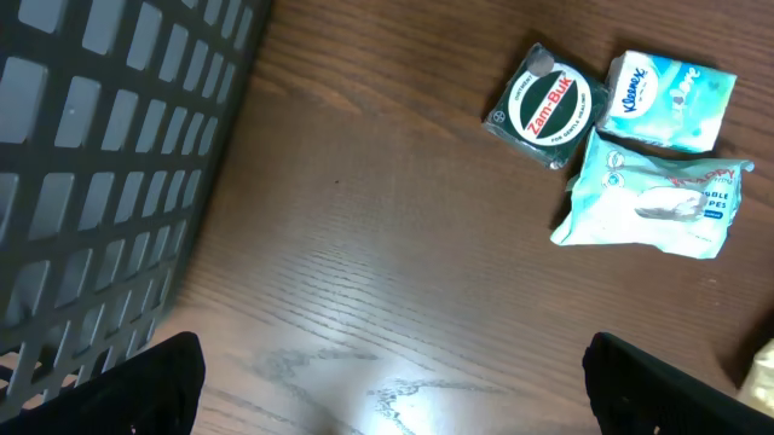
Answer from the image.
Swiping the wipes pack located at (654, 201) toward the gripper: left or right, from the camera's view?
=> left
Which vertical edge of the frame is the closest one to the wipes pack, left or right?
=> right
